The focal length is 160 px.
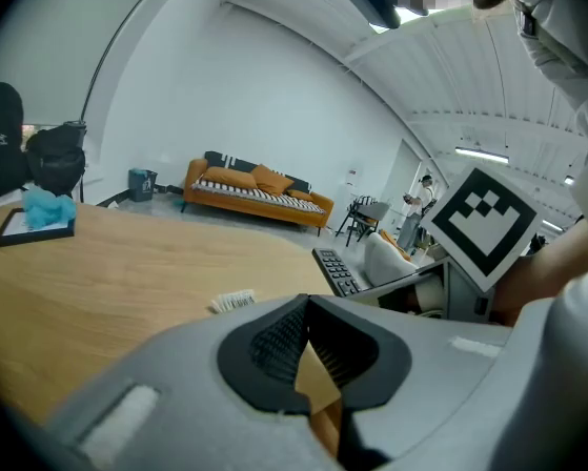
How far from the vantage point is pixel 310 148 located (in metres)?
2.164

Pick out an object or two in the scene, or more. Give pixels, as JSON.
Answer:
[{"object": "crumpled blue cloth", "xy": [49, 208]}]

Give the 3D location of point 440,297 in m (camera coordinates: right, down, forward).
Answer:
(0.113, 0.052, 0.094)

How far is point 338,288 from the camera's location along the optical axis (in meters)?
0.183

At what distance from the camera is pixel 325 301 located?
0.090m

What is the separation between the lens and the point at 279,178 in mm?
1875

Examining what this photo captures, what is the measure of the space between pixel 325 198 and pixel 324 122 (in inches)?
47.68

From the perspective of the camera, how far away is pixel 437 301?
0.315ft

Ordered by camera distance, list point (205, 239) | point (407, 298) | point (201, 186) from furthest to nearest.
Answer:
point (201, 186) → point (205, 239) → point (407, 298)

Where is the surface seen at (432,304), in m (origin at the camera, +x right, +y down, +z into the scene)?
(0.110, 0.059, 0.098)

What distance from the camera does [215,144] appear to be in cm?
169.1

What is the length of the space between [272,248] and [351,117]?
278.2 centimetres

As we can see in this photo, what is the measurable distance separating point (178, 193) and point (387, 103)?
12.424 ft

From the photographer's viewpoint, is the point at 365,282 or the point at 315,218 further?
the point at 315,218

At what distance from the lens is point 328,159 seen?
234.5 cm

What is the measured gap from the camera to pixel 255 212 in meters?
1.649

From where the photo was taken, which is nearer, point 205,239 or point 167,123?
point 205,239

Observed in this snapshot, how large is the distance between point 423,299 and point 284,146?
233.0 cm
